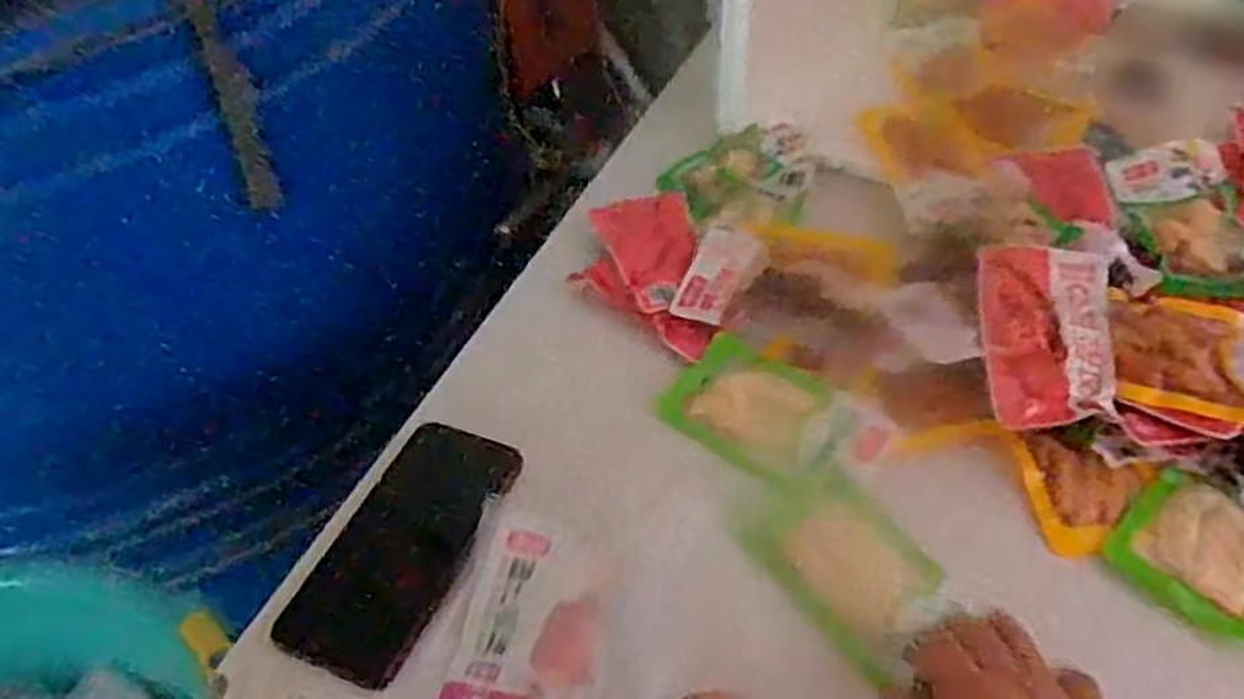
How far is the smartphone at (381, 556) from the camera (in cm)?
53.5
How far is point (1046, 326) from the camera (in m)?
0.559
